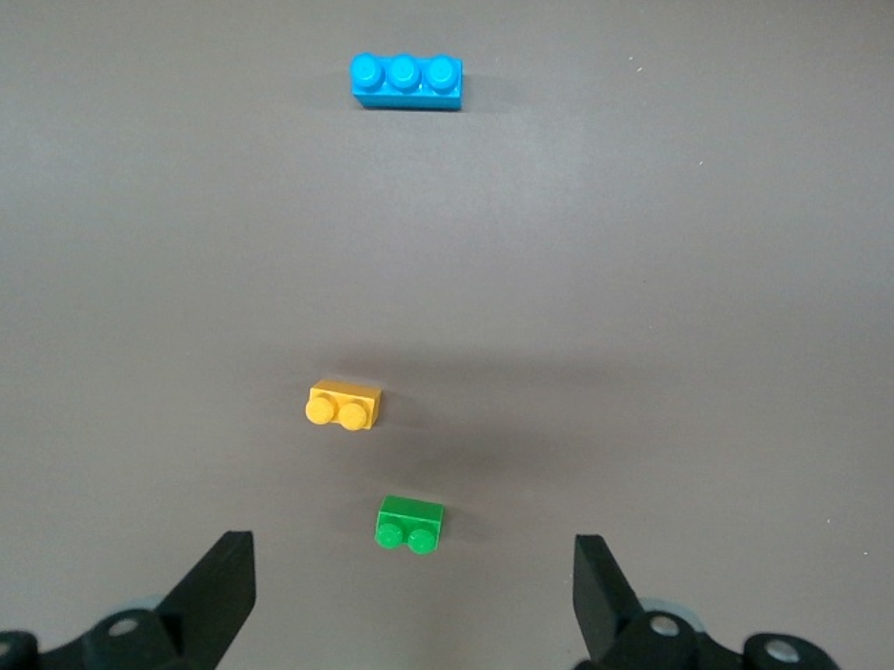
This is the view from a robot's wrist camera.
Q: width of the blue three-stud brick at (398, 83)?
A: To fit around the blue three-stud brick at (398, 83), the fingers should spread 47 millimetres.
Q: From end to end, how long is the yellow block?
A: The longest visible dimension of the yellow block is 65 millimetres.
Q: Find the true width of the green brick at (408, 522).
A: To grasp the green brick at (408, 522), the gripper must open about 63 millimetres.
Q: Camera distance of the blue three-stud brick at (398, 83)?
A: From the look of it, the blue three-stud brick at (398, 83) is 453 millimetres from the camera.
Q: Give an estimate of the overall length of the blue three-stud brick at (398, 83).
A: Measured end to end, the blue three-stud brick at (398, 83) is approximately 92 millimetres.
